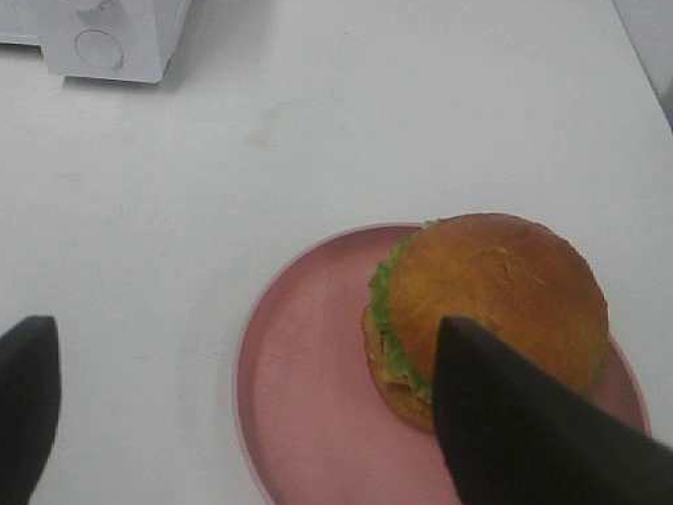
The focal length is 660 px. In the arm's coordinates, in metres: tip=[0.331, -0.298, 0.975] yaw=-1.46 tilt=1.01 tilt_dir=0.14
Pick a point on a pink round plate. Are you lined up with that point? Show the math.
Pink round plate: pixel (315, 394)
Where the gripper would land if lowered vertically: below the picture
Gap right in the picture: about 0.030 m
Gap up in the picture: about 0.079 m
Picture right, in the arm's axes = (cos(yaw), sin(yaw)) = (cos(-1.46), sin(-1.46)) = (0.111, -0.994)
Picture up, in the arm's axes = (-sin(yaw), cos(yaw)) = (0.994, 0.111)
Move = gap right * picture right + gap up * picture up = 0.030 * (0.111, -0.994) + 0.079 * (0.994, 0.111) = (0.082, -0.021) m
Target = tip + move = (0.331, -0.298) + (0.082, -0.021) = (0.413, -0.319) m
Distance to move = sqrt(0.082^2 + (-0.021)^2) = 0.085 m
Lined up (within 0.02 m)? 0.085 >= 0.02, so no
